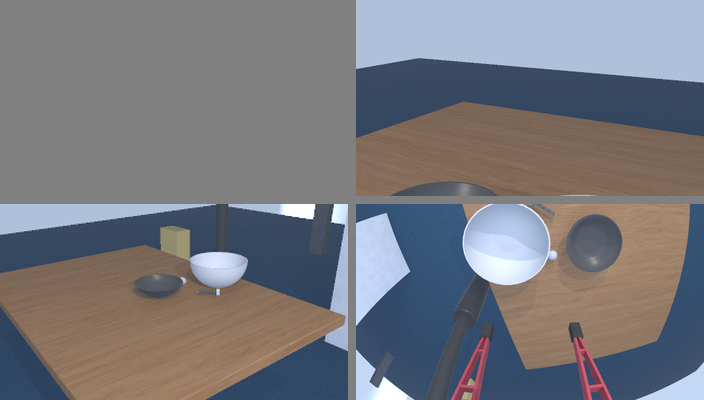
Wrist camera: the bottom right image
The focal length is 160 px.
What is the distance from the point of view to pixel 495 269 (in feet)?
1.283

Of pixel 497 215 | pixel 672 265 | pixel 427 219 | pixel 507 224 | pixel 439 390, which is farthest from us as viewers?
pixel 427 219

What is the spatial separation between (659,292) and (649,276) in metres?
0.105

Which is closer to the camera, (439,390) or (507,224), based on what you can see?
(439,390)

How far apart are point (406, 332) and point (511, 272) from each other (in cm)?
191.2

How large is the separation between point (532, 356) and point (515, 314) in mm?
239

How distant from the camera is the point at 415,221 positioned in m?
0.870

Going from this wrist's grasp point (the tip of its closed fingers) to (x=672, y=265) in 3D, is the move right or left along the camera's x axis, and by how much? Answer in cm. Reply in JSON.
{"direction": "right", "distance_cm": 50.7}

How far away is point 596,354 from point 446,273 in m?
1.156

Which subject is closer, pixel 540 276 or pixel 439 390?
pixel 439 390

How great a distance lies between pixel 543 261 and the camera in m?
0.342

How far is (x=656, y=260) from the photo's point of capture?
404mm

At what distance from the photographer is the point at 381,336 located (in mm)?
1647

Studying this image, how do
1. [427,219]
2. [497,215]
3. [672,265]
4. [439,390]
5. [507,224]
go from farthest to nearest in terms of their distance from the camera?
1. [427,219]
2. [672,265]
3. [507,224]
4. [497,215]
5. [439,390]

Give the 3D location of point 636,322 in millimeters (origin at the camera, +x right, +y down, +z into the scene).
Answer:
(434, 81, 559)

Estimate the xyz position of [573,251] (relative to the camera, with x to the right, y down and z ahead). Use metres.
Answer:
(0.111, -0.128, 0.388)

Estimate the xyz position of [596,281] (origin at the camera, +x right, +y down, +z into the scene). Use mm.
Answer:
(198, -61, 456)

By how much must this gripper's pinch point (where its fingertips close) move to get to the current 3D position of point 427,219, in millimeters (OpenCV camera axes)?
(-724, -598, 738)

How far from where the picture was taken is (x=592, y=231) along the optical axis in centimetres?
36.5

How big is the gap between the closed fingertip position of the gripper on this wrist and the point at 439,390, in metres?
0.295

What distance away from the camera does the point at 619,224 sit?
352 millimetres

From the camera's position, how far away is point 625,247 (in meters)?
0.389

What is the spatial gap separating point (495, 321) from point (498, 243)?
3.601 ft

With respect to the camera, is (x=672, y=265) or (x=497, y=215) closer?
(x=497, y=215)

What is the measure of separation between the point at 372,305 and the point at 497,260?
98.4cm

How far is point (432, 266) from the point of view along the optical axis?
42.81 inches

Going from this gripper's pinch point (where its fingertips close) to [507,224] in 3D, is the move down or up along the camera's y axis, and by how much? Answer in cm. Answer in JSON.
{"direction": "up", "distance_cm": 20.8}
